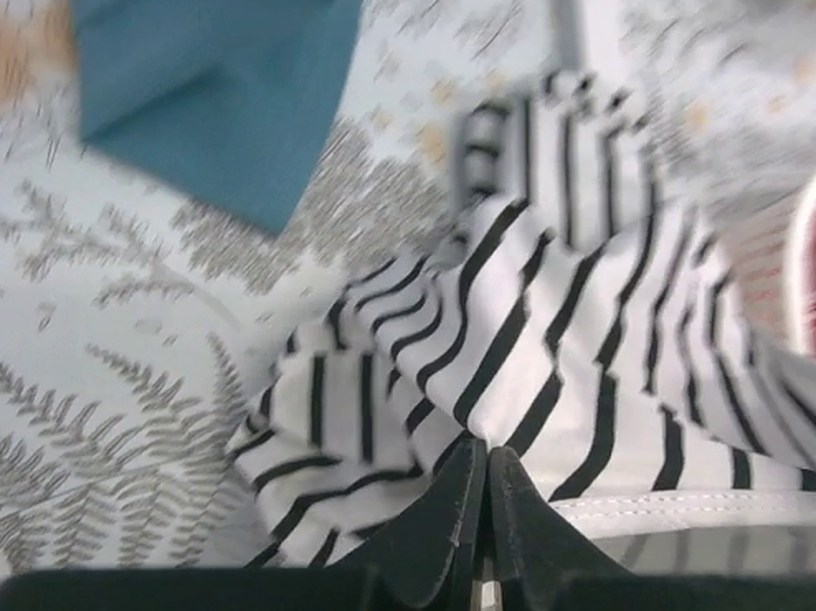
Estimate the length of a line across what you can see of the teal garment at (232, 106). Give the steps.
True span ≈ 9.6 cm
Edge pixels: (81, 106), (336, 106)
Span in the image = 336 − 81 = 255 px
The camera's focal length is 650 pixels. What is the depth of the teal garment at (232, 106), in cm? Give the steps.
Distance from the camera = focal length × true span / span in the image = 650 × 9.6 / 255 = 24.5 cm
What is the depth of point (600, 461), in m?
0.166
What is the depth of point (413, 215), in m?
0.305
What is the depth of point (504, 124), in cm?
31.2
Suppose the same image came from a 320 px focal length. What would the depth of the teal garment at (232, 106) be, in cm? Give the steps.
Distance from the camera = focal length × true span / span in the image = 320 × 9.6 / 255 = 12.0 cm
